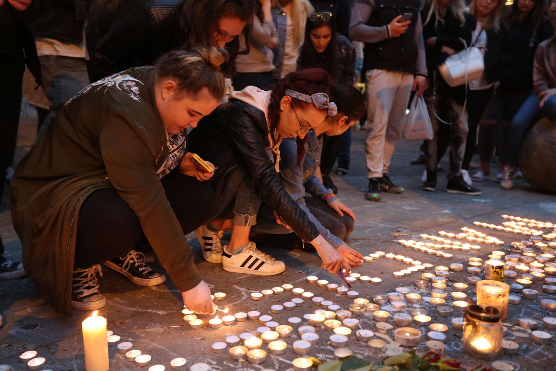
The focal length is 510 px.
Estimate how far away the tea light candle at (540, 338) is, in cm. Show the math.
Endpoints: (531, 337), (551, 337)
Real size ≈ 7.6 cm
Size in pixels = 551 − 531 = 20 px
Depth = focal length × real size / size in pixels = 510 × 7.6 / 20 = 193.8 cm
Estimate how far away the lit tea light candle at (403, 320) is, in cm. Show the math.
Endpoints: (393, 319), (411, 319)
Real size ≈ 7.3 cm
Size in pixels = 411 − 393 = 18 px
Depth = focal length × real size / size in pixels = 510 × 7.3 / 18 = 206.8 cm
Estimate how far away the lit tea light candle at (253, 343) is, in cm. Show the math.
Endpoints: (243, 342), (262, 342)
Real size ≈ 6.9 cm
Size in pixels = 262 − 243 = 19 px
Depth = focal length × real size / size in pixels = 510 × 6.9 / 19 = 185.2 cm
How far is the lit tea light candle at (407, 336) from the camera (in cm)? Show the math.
Endpoints: (393, 336), (421, 336)
Real size ≈ 10.4 cm
Size in pixels = 421 − 393 = 28 px
Depth = focal length × real size / size in pixels = 510 × 10.4 / 28 = 189.4 cm
